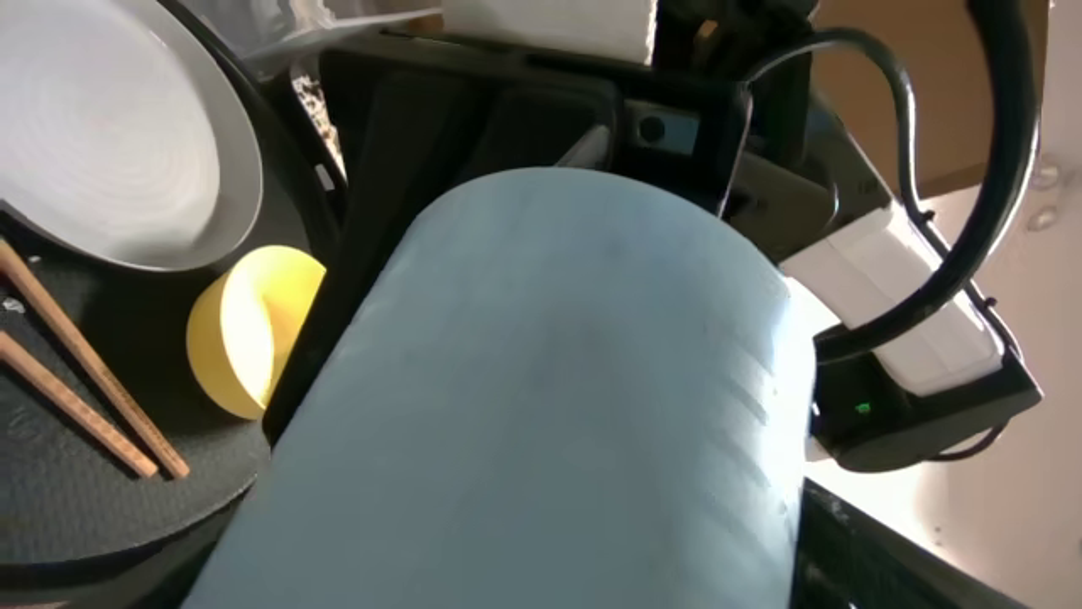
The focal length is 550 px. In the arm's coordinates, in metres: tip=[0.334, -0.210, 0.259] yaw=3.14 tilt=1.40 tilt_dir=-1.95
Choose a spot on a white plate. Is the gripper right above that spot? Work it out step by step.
White plate: at (132, 171)
Going straight down, the gripper lands: left of the image
Error right in the image ≈ -0.012 m, ignoring height (the point only appears right of the landing spot because of the viewpoint)
Error up in the image ≈ 0.238 m
Image right, in the arm's axes = (cos(yaw), sin(yaw)) = (cos(3.14), sin(3.14)) = (-1.000, 0.002)
Image up, in the arm's axes = (-sin(yaw), cos(yaw)) = (-0.002, -1.000)
Move = error right · image right + error up · image up = -0.012 · (-1.000, 0.002) + 0.238 · (-0.002, -1.000) = (0.012, -0.238) m
Target = tip + move = (0.334, -0.210) + (0.012, -0.238) = (0.346, -0.448) m
Length of the move = √(0.012² + (-0.238)²) = 0.238 m
Lined up (within 0.02 m)? 0.238 ≥ 0.02, so no
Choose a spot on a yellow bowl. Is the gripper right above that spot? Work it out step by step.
Yellow bowl: at (249, 312)
Going straight down, the gripper lands: left of the image
Error right in the image ≈ 0.093 m
Error up in the image ≈ 0.206 m
Image right, in the arm's axes = (cos(yaw), sin(yaw)) = (cos(3.14), sin(3.14)) = (-1.000, 0.002)
Image up, in the arm's axes = (-sin(yaw), cos(yaw)) = (-0.002, -1.000)
Move = error right · image right + error up · image up = 0.093 · (-1.000, 0.002) + 0.206 · (-0.002, -1.000) = (-0.093, -0.206) m
Target = tip + move = (0.334, -0.210) + (-0.093, -0.206) = (0.241, -0.416) m
Length of the move = √((-0.093)² + (-0.206)²) = 0.226 m
Lined up (within 0.02 m)? 0.226 ≥ 0.02, so no
